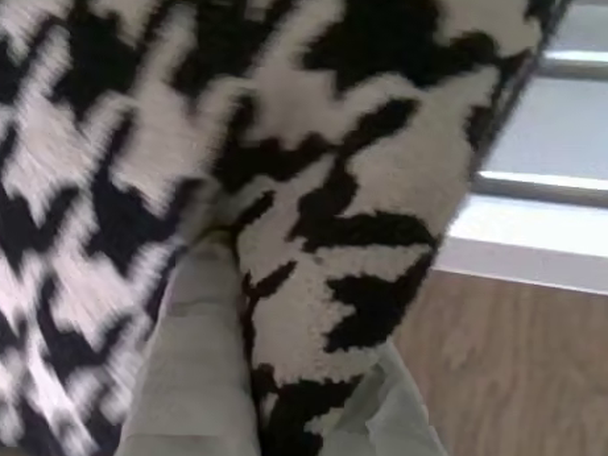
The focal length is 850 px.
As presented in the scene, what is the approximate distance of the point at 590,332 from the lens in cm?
38.1

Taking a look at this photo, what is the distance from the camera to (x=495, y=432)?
15.53 inches

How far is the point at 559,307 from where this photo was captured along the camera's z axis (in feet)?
1.259

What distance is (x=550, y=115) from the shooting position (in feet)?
1.026

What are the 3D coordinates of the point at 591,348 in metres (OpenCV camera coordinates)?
(0.122, 0.053, 0.382)

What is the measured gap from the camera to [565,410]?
1.267ft

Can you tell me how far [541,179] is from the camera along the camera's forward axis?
1.035ft

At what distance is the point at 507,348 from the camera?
0.391 m

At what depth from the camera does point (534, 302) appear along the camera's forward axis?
386 mm

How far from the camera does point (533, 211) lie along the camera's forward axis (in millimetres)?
316
